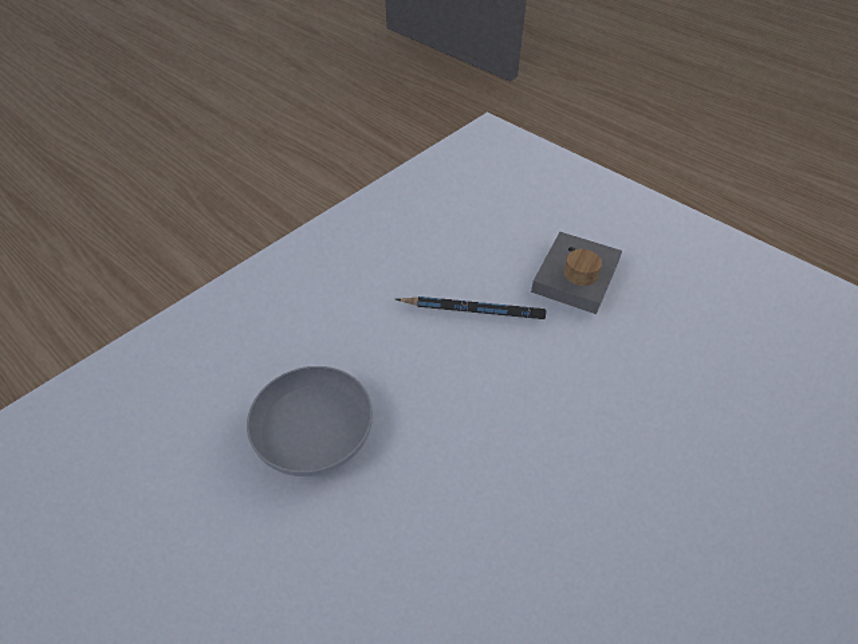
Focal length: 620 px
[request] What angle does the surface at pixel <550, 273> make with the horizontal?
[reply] 0 deg
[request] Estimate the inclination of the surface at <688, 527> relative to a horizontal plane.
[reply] 0 deg
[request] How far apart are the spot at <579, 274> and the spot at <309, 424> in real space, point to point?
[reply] 26.8 centimeters
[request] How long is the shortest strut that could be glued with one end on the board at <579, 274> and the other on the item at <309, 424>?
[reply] 19.0 centimeters
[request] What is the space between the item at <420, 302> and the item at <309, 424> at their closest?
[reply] 10.0 centimeters
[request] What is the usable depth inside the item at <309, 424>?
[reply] 1.5 centimeters
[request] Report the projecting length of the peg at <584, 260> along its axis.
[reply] 1.6 centimeters
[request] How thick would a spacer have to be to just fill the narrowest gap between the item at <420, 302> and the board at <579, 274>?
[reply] 2.0 centimeters
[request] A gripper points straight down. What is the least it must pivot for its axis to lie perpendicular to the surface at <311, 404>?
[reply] 0 deg
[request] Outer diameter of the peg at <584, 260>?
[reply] 3.1 centimeters
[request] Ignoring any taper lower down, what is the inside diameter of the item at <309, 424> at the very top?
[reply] 9.0 centimeters
